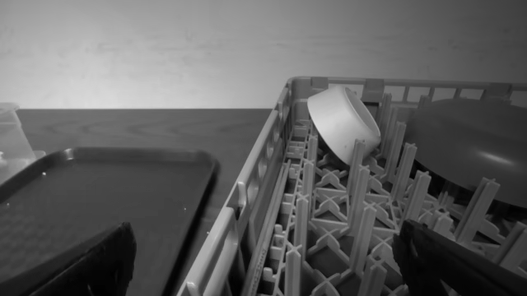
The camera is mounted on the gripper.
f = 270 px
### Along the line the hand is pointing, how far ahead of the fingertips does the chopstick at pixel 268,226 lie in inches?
6.0 inches forward.

